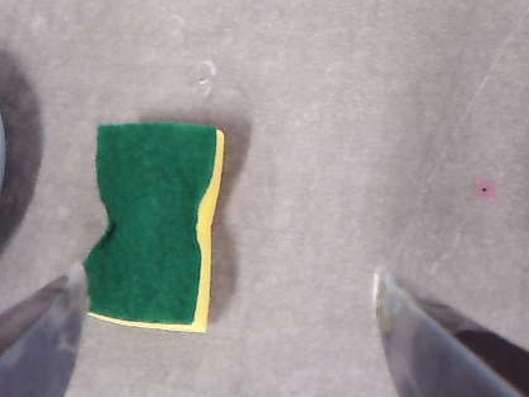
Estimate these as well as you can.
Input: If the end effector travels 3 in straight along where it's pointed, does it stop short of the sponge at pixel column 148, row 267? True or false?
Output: true
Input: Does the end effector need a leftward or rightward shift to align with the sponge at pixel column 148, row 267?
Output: left
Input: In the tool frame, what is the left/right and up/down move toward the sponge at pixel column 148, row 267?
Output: left by 1.6 in and down by 2.7 in
